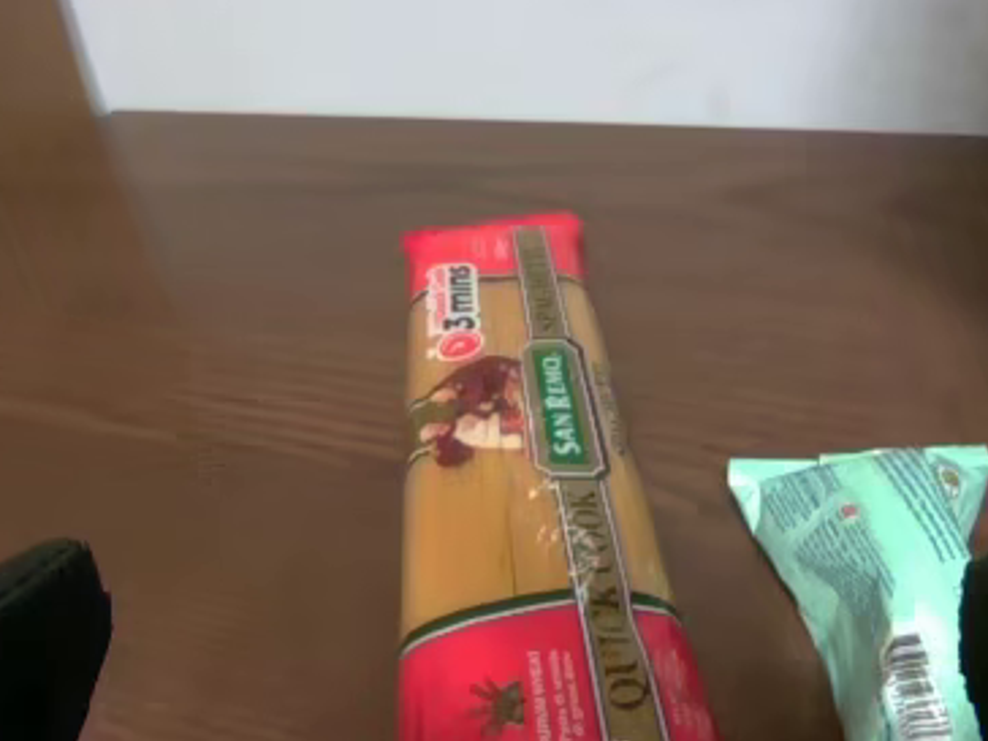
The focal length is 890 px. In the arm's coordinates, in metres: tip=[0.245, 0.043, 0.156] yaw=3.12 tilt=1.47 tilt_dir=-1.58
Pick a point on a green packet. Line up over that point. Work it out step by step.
Green packet: at (859, 514)
Where the gripper would land: below the image
Gap right in the image ≈ 0.089 m
Gap up in the image ≈ 0.123 m
Image right, in the arm's axes = (cos(yaw), sin(yaw)) = (cos(3.12), sin(3.12)) = (-1.000, 0.022)
Image up, in the arm's axes = (-sin(yaw), cos(yaw)) = (-0.022, -1.000)
Move = gap right × image right + gap up × image up = 0.089 × (-1.000, 0.022) + 0.123 × (-0.022, -1.000) = (-0.092, -0.121) m
New position = tip + move = (0.245, 0.043) + (-0.092, -0.121) = (0.153, -0.078) m
Length of the move = √((-0.092)² + (-0.121)²) = 0.152 m
Lined up to begin with (within 0.02 m)? 0.152 ≥ 0.02, so no
